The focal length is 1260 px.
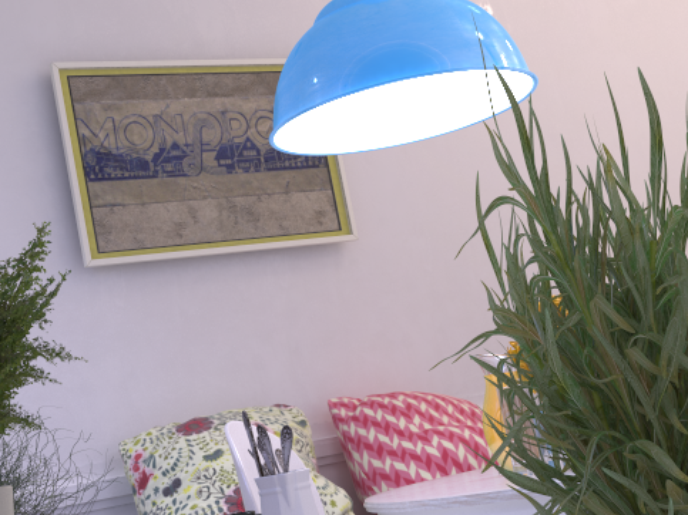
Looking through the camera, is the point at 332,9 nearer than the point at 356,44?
No

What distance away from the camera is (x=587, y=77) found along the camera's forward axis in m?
5.02

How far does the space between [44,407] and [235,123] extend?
1113 millimetres

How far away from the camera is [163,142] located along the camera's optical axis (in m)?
3.88

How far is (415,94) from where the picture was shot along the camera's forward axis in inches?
116

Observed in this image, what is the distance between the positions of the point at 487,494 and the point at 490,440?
422mm

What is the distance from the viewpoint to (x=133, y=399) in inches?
146

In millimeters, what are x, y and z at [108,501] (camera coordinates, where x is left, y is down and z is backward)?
(676, 705, -3576)

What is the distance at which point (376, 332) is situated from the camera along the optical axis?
4229 mm

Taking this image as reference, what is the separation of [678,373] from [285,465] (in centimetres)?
106

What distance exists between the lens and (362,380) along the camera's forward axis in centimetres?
416

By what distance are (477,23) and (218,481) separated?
146cm

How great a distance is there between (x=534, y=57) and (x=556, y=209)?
4.60 m

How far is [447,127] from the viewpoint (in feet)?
9.64

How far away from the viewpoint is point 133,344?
12.3 ft

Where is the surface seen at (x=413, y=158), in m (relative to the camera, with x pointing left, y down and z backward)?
(-0.24, -0.34, -4.48)

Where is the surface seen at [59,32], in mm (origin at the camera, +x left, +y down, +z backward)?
(874, -695, -3841)

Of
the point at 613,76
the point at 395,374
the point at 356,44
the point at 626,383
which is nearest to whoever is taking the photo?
the point at 626,383

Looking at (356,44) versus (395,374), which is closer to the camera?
(356,44)

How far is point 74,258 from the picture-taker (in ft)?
12.1

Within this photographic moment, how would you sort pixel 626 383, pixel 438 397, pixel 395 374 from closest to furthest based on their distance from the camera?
pixel 626 383
pixel 438 397
pixel 395 374

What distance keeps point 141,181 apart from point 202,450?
877 mm

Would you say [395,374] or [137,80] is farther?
[395,374]
